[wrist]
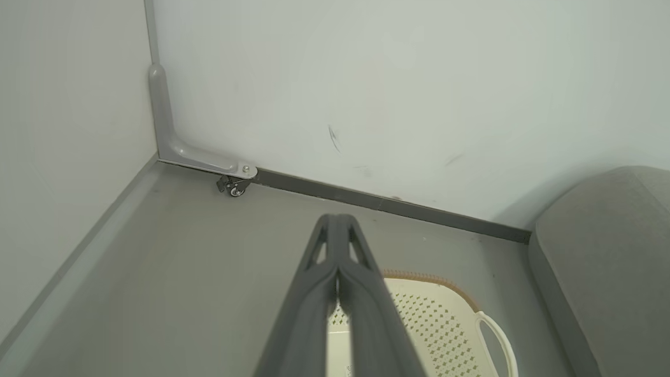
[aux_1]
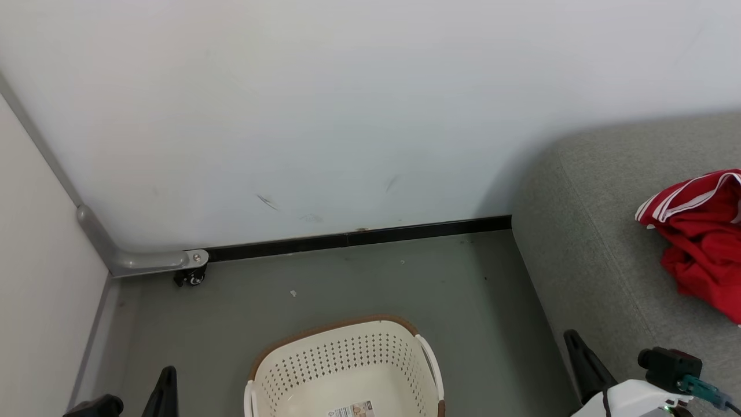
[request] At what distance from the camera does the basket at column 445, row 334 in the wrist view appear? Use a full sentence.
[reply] The z-distance from the camera to the basket at column 445, row 334 in the wrist view is 49.9 cm.
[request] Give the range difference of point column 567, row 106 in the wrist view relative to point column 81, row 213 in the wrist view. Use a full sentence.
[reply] Compared with point column 81, row 213 in the wrist view, point column 567, row 106 in the wrist view is farther from the lens by 9.0 cm.
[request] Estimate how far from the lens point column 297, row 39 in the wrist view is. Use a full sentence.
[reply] In camera coordinates, point column 297, row 39 in the wrist view has a depth of 51.0 cm.
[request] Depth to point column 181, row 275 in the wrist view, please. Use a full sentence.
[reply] The scene depth at point column 181, row 275 in the wrist view is 55.1 cm.
